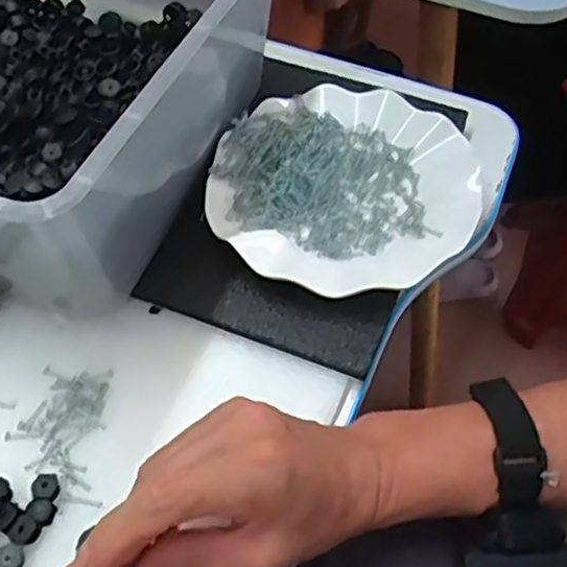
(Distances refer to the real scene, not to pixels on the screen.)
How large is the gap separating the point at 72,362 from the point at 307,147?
21.0 cm

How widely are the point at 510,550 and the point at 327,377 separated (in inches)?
5.44

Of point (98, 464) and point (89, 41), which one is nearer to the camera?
point (98, 464)

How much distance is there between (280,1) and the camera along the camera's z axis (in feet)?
4.424

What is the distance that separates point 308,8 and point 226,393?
1135 millimetres

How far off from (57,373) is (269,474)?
0.182m

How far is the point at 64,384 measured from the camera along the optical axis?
42.5cm

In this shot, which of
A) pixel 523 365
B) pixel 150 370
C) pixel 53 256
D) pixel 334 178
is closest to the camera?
pixel 53 256

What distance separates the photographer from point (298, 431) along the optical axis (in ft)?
1.100

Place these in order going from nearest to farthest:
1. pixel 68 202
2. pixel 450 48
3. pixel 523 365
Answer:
pixel 68 202 → pixel 450 48 → pixel 523 365

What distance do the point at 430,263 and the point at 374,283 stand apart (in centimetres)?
4.2

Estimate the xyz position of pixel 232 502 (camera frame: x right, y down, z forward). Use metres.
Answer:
(-0.020, 0.089, 0.300)

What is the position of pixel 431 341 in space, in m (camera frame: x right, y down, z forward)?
(0.207, 0.080, 0.955)

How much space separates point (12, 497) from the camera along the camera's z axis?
390mm

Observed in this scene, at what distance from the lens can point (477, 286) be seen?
1247 mm

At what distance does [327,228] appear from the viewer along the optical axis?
1.530 feet

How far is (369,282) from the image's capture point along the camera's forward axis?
435 mm

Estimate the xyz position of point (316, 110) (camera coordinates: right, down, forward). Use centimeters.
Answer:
(2.6, -13.2, 51.3)

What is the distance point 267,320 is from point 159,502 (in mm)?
162

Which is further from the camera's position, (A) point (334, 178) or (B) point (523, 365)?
(B) point (523, 365)

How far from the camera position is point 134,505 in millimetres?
304

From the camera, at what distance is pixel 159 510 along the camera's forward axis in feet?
0.970
